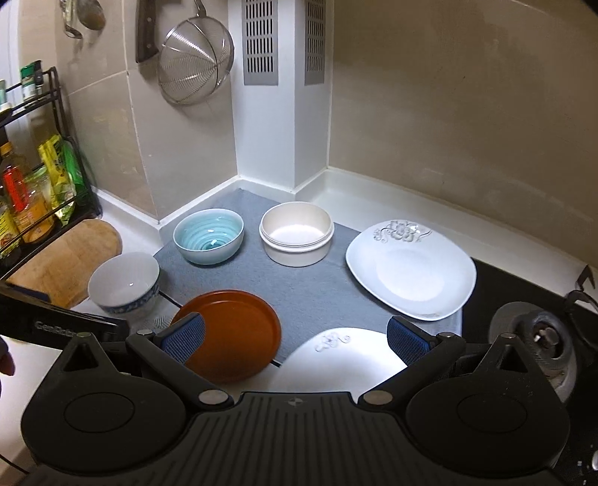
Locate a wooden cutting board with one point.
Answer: column 64, row 262
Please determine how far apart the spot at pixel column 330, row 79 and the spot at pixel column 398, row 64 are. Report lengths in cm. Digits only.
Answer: 15.9
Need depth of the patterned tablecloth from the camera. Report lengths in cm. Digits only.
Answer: Patterned tablecloth not found
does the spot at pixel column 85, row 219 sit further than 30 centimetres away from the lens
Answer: Yes
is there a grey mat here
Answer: Yes
